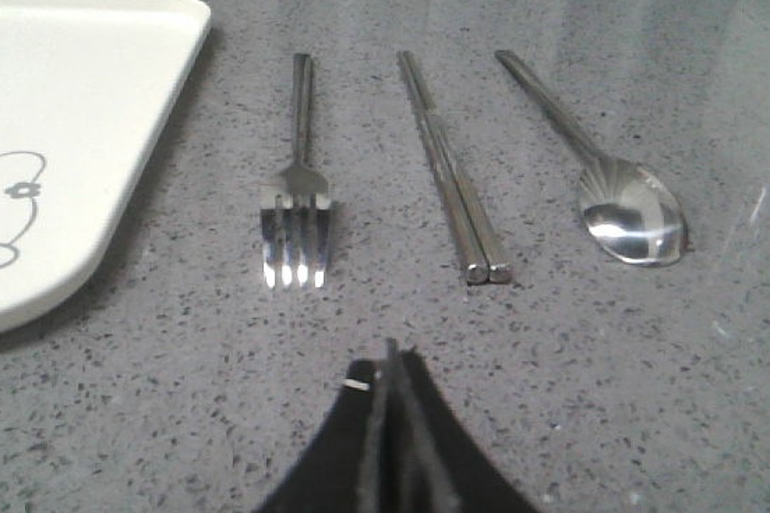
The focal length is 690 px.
Q: What sign is the tray near (60, 81)'s horizontal offset from centre if rightward counts as positive, positive or negative?
1) negative 2) positive
A: 1) negative
Q: If the spoon near (633, 216) rolls and bumps the fork near (295, 200), does the fork near (295, 200) get pushed right or left as the camera sees it?
1) left 2) right
A: 1) left
Q: If one person said the spoon near (633, 216) is left of the fork near (295, 200) and another said the fork near (295, 200) is left of the spoon near (633, 216), which claim would be right, the second claim or the first claim?
1) the first claim 2) the second claim
A: 2) the second claim
